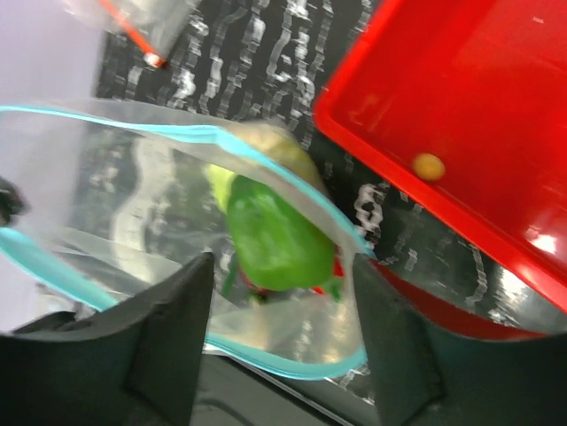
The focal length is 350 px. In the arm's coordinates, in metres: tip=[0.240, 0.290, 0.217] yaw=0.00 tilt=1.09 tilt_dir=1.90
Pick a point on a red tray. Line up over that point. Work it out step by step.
Red tray: at (459, 82)
Going straight down, the gripper lands at: (402, 259)
Error right in the image ≈ 0.059 m
Error up in the image ≈ 0.151 m
Image right, in the arm's axes = (cos(yaw), sin(yaw)) = (cos(0.00), sin(0.00)) = (1.000, 0.000)
Image up, in the arm's axes = (-sin(yaw), cos(yaw)) = (0.000, 1.000)
Move = error right × image right + error up × image up = 0.059 × (1.000, 0.000) + 0.151 × (0.000, 1.000) = (0.059, 0.151) m
New position = tip + move = (0.240, 0.290) + (0.059, 0.151) = (0.299, 0.441) m
Length of the move = √(0.059² + 0.151²) = 0.162 m
Lined up before moving (within 0.02 m)? 0.162 ≥ 0.02, so no
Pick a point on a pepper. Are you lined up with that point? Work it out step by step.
Pepper: at (284, 253)
Going straight down, the gripper lands at: (402, 259)
Error right in the image ≈ -0.047 m
Error up in the image ≈ 0.005 m
Image right, in the arm's axes = (cos(yaw), sin(yaw)) = (cos(0.00), sin(0.00)) = (1.000, 0.000)
Image up, in the arm's axes = (-sin(yaw), cos(yaw)) = (0.000, 1.000)
Move = error right × image right + error up × image up = -0.047 × (1.000, 0.000) + 0.005 × (0.000, 1.000) = (-0.047, 0.005) m
New position = tip + move = (0.240, 0.290) + (-0.047, 0.005) = (0.193, 0.295) m
Length of the move = √((-0.047)² + 0.005²) = 0.047 m
Lined up (within 0.02 m)? 0.047 ≥ 0.02, so no
